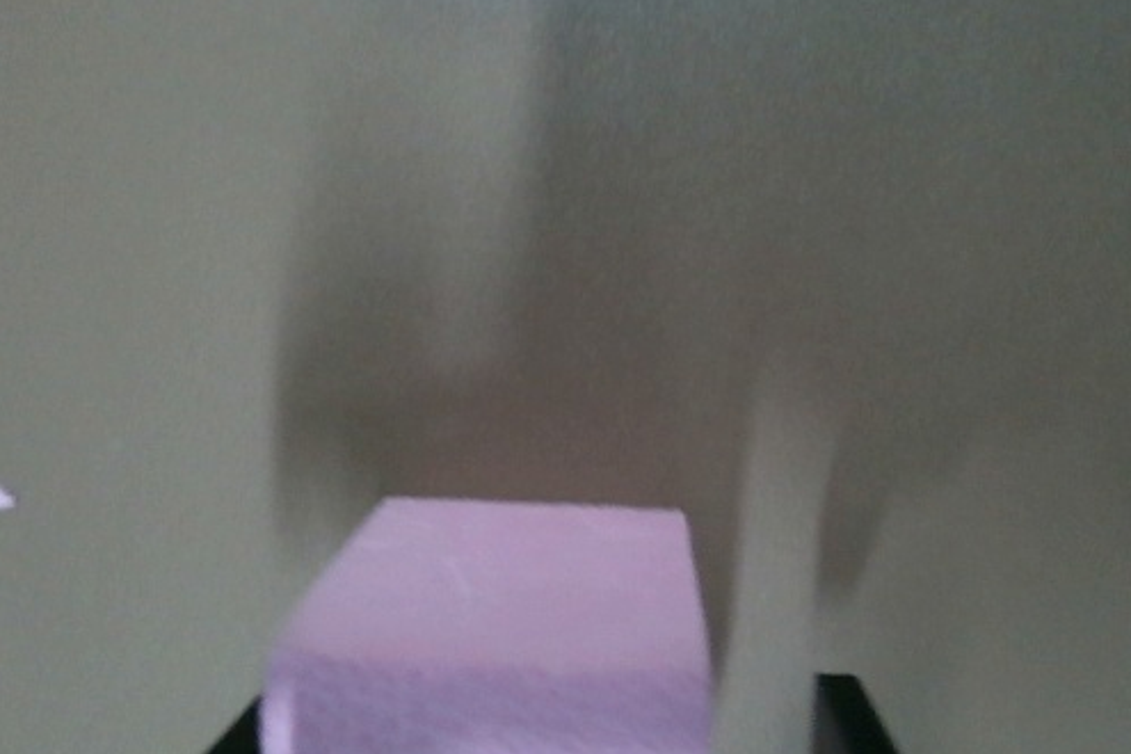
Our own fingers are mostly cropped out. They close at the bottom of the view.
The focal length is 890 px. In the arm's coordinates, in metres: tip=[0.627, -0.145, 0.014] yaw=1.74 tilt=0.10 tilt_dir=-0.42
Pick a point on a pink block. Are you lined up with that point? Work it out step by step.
Pink block: pixel (490, 686)
Spot straight below the gripper: (570, 723)
Gap right in the image ≈ -0.005 m
Gap up in the image ≈ 0.031 m
Image right, in the arm's axes = (cos(yaw), sin(yaw)) = (cos(1.74), sin(1.74)) = (-0.168, 0.986)
Image up, in the arm's axes = (-sin(yaw), cos(yaw)) = (-0.986, -0.168)
Move = gap right × image right + gap up × image up = -0.005 × (-0.168, 0.986) + 0.031 × (-0.986, -0.168) = (-0.030, -0.010) m
Target = tip + move = (0.627, -0.145) + (-0.030, -0.010) = (0.597, -0.155) m
Length of the move = √((-0.030)² + (-0.010)²) = 0.032 m
Lined up (within 0.02 m)? 0.032 ≥ 0.02, so no
